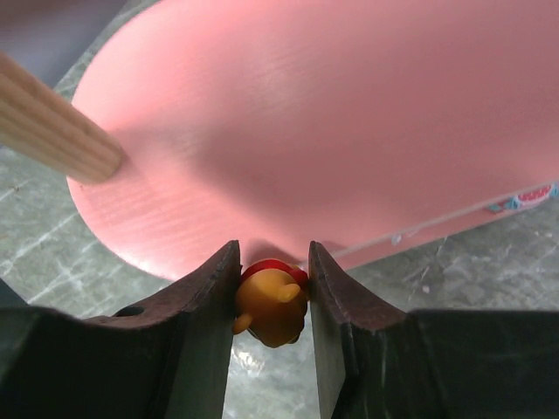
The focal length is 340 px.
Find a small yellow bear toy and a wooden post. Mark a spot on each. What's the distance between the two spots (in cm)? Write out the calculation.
Small yellow bear toy: at (271, 297), depth ≈ 11.6 cm
Wooden post: at (41, 126), depth ≈ 13.6 cm
Difference across the image ≈ 11.2 cm
Depth difference = 13.6 - 11.6 = 2.0 cm
Total distance = sqrt(difference across the image^2 + depth difference^2) = sqrt(11.2^2 + 2.0^2) = 11.4 cm
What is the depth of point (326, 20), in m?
0.188
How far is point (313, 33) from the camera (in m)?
0.186
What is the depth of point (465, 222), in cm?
31.3
